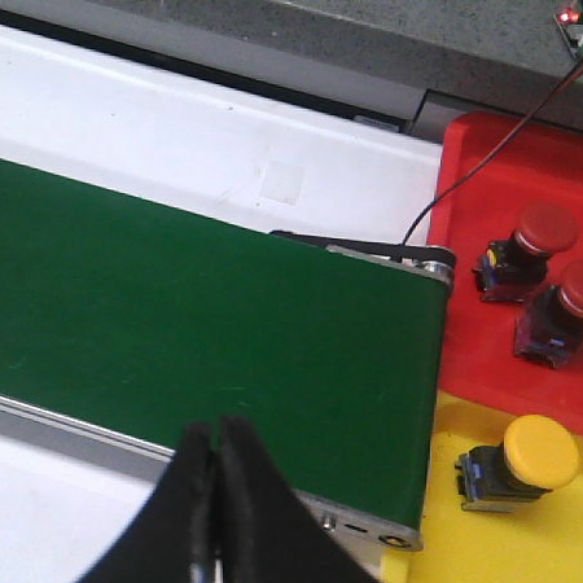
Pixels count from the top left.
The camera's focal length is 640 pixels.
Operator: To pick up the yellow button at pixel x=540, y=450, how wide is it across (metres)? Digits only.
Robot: 0.036
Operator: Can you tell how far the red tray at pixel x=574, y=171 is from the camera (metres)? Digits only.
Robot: 0.512
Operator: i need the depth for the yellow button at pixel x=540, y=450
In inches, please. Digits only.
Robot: 12.8
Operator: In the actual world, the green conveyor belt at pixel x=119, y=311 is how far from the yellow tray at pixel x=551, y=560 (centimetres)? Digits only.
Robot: 28.8
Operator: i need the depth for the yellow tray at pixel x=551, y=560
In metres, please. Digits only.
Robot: 0.372
